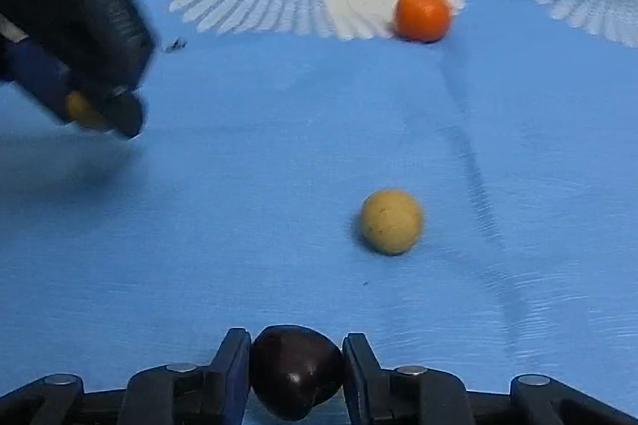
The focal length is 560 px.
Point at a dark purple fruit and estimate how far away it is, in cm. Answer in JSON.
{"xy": [297, 369], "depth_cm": 12.8}
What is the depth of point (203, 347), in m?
0.185
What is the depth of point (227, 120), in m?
0.284
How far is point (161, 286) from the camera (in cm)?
20.6
